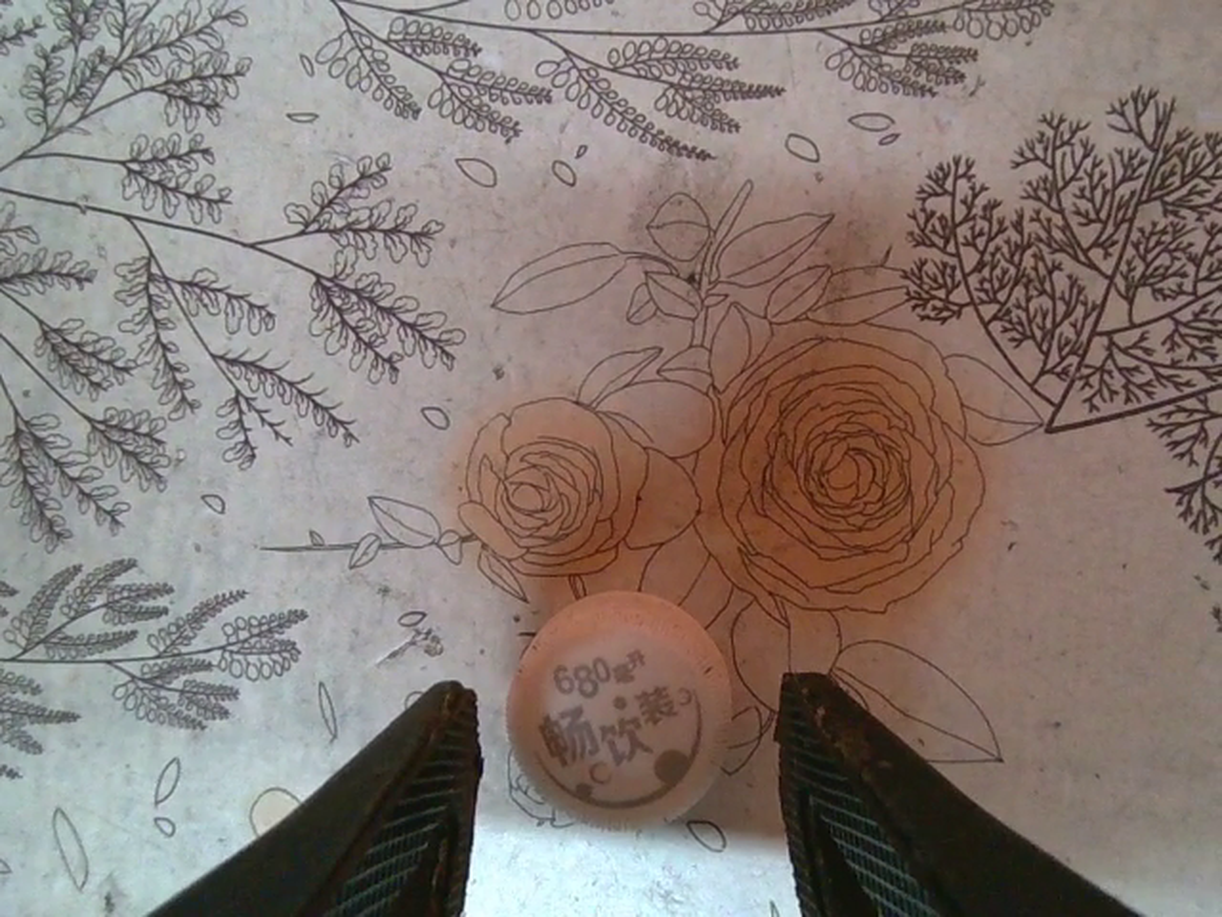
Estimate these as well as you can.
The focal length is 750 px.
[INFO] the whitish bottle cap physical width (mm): 29
